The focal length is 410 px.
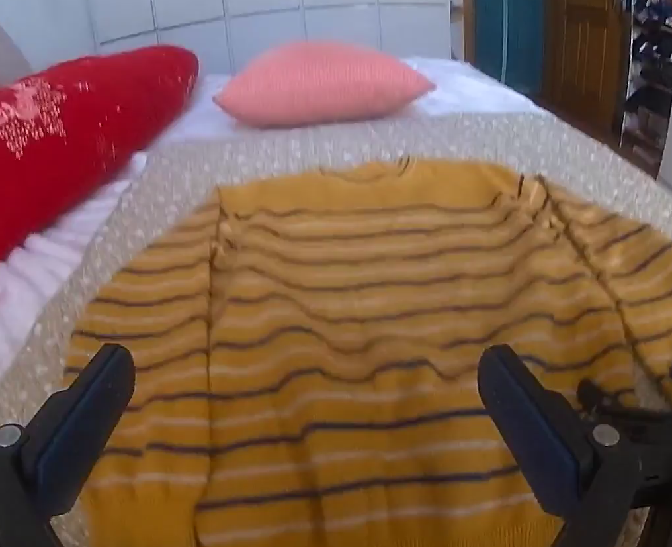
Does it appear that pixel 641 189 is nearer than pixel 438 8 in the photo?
Yes

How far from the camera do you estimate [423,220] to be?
0.44 metres

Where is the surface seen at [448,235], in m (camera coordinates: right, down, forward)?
(0.118, -0.038, 0.412)

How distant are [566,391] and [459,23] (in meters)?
2.96

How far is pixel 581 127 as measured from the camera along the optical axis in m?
2.34

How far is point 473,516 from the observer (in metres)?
0.19

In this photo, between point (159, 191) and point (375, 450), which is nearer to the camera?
point (375, 450)

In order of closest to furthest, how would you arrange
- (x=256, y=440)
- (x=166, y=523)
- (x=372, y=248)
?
(x=166, y=523) < (x=256, y=440) < (x=372, y=248)

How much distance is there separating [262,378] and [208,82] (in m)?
1.38

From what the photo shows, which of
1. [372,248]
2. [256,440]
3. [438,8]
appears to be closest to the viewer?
[256,440]

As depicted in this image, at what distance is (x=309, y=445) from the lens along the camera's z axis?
0.715 feet

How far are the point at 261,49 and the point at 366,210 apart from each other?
1.98 metres

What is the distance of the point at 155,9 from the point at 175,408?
239.1cm

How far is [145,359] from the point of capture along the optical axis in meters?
0.29

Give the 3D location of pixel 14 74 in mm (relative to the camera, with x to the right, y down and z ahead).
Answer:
(-1395, -826, 1194)

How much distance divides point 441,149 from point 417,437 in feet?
1.65

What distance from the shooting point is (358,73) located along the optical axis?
27.42 inches

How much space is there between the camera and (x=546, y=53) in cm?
275.9

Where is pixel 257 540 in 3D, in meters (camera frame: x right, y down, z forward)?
(-0.040, 0.150, 0.188)

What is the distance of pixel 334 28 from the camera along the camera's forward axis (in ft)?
6.39

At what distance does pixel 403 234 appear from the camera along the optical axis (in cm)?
41.7

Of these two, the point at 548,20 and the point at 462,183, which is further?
the point at 548,20

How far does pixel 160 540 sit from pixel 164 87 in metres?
0.92
